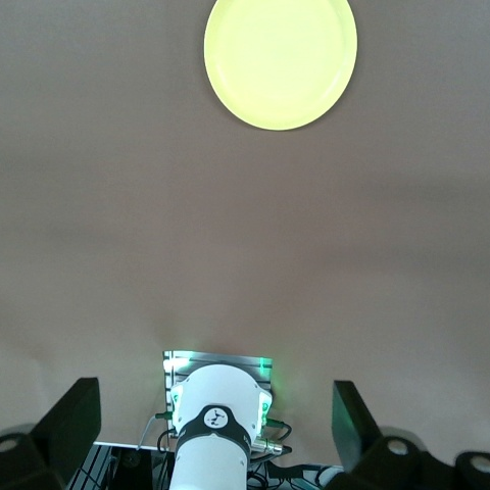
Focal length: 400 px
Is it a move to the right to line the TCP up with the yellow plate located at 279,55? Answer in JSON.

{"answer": true}

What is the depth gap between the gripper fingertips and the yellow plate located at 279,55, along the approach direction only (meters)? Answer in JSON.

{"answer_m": 0.354}

